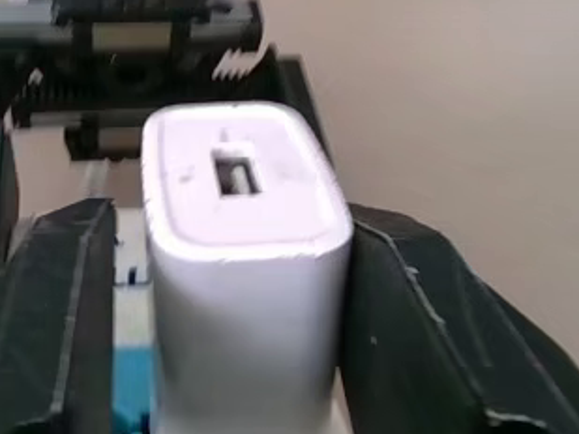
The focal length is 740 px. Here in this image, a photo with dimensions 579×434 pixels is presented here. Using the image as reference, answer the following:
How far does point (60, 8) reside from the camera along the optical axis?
0.155 m

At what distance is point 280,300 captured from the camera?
0.085 meters

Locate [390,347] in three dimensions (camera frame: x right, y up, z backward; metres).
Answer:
(0.010, -0.013, -0.078)

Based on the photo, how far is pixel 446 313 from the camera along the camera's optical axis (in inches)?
2.84

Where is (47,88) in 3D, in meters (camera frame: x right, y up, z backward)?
(-0.060, 0.032, -0.175)

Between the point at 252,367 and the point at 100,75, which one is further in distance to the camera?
the point at 100,75

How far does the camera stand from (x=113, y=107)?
0.584 feet

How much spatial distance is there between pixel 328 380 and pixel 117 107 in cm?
10.8

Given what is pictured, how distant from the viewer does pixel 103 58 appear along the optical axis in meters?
0.170

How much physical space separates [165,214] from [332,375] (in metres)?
0.029

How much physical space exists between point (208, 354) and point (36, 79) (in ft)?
0.369

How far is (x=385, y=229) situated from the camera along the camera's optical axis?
86 mm

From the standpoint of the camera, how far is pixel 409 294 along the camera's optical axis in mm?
75

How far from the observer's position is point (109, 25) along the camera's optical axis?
0.161 meters

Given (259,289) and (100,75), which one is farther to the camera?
(100,75)

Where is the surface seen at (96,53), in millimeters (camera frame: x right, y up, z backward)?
(-45, 39, -167)

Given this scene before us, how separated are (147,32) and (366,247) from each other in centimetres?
9.9

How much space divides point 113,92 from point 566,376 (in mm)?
135

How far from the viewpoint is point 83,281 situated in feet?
0.244
